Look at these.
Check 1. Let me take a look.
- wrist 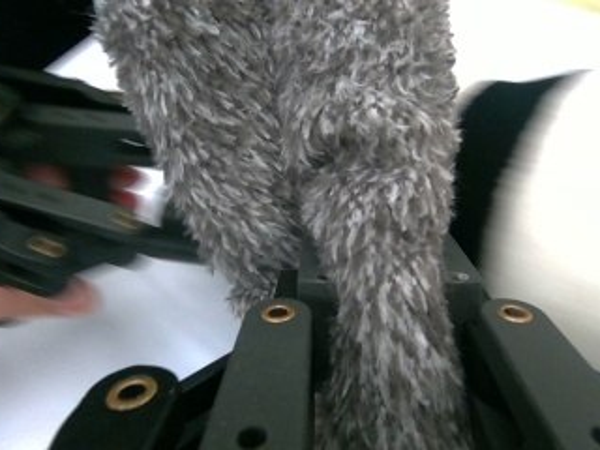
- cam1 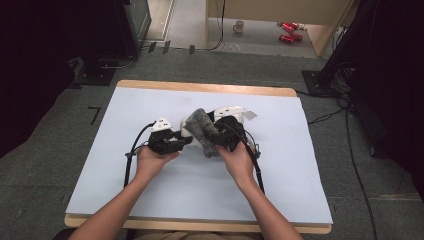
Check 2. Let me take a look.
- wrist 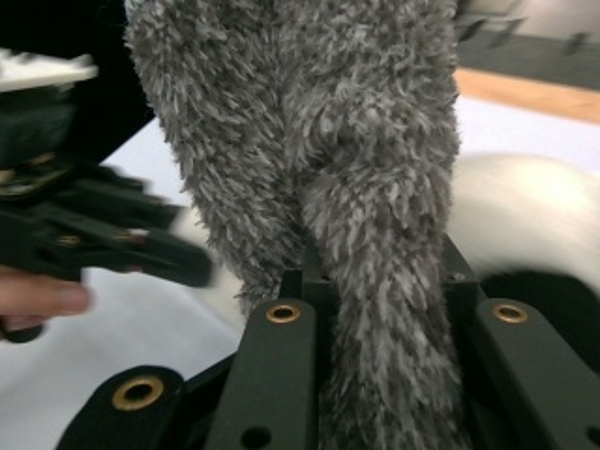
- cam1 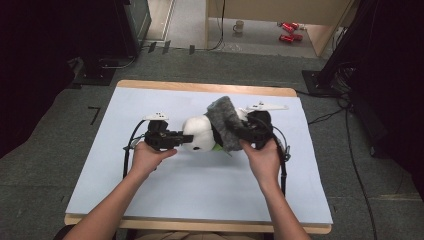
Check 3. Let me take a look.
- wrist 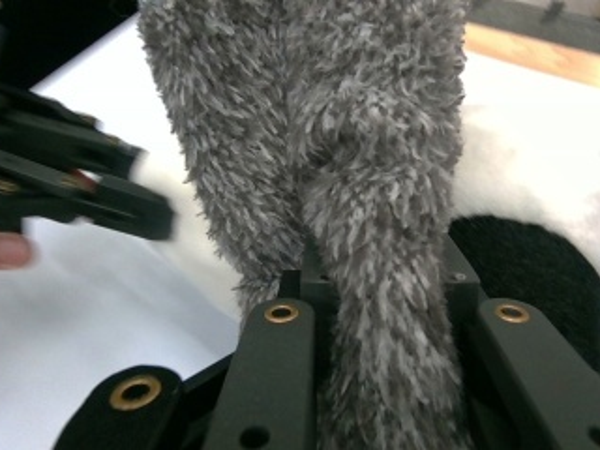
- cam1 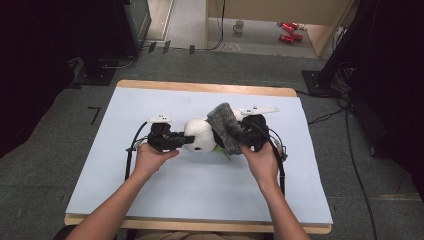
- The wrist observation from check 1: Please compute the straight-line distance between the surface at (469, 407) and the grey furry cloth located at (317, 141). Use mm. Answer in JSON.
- {"answer_mm": 57}
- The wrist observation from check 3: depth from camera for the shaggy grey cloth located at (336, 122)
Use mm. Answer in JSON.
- {"answer_mm": 78}
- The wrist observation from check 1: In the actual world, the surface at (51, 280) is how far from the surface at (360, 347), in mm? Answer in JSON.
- {"answer_mm": 114}
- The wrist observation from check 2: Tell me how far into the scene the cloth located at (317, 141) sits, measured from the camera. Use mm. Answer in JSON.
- {"answer_mm": 80}
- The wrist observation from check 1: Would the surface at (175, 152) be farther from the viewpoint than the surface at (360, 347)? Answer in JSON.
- {"answer": true}
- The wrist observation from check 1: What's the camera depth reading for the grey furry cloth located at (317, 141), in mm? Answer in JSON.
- {"answer_mm": 82}
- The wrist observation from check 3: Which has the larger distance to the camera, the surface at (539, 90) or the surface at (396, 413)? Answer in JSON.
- {"answer": "surface at (539, 90)"}
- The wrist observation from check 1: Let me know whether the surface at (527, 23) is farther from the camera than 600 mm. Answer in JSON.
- {"answer": false}
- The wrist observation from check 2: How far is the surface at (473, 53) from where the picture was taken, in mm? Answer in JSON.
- {"answer_mm": 1555}
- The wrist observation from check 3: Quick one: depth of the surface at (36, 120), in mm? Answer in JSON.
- {"answer_mm": 217}
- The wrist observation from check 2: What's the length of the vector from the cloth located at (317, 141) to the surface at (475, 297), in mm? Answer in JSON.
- {"answer_mm": 43}
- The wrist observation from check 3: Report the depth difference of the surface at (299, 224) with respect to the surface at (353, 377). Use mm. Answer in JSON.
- {"answer_mm": 24}
